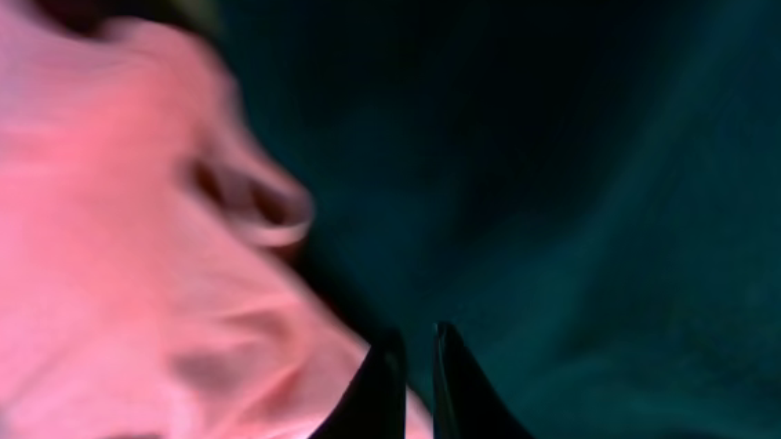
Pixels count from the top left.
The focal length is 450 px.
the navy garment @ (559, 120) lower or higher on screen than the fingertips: higher
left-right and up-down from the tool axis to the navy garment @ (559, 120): right 0.033 m, then up 0.044 m
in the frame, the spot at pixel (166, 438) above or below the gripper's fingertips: below
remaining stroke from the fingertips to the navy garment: 0.028 m
